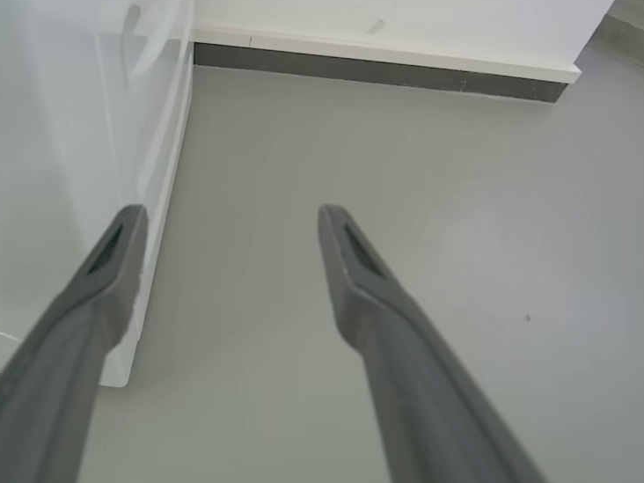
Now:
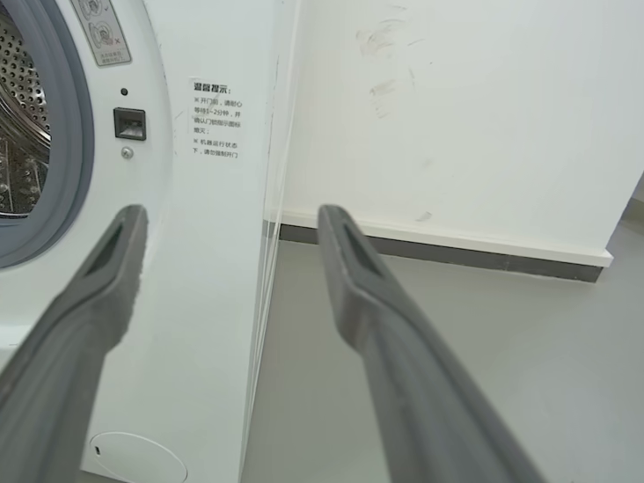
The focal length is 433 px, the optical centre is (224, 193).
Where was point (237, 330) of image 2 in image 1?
[26, 141]
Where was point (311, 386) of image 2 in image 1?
[231, 232]
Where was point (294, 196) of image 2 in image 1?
[213, 4]
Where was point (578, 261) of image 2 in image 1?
[542, 77]
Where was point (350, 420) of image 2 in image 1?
[276, 268]
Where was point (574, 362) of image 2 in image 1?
[530, 188]
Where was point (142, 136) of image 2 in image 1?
out of view
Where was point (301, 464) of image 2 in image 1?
[214, 323]
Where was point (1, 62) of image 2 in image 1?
out of view
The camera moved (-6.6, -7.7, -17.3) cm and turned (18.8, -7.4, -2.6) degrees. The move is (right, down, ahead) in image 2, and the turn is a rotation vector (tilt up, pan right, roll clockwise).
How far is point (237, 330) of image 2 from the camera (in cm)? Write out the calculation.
In image 1: (26, 141)
Lens distortion: small
With the camera's turn undone = (26, 141) rotated by (-18.8, 7.4, 2.6) degrees = (88, 276)
Shift in x = 88 - 237 = -149 px
Pixels from centre = 88 - 224 = -136 px
Depth = (focal length * move right - pixels from centre * move ahead) / shift = (433 * (-6.6) - (-136) * (-17.3)) / (-149) = (-2857.8 - 2352.8) / (-149) = -5210.6 / (-149) = 35.0 cm
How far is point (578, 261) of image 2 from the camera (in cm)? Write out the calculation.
In image 1: (542, 77)
Lens distortion: too large to triangulate
Depth ~ 85.4 cm
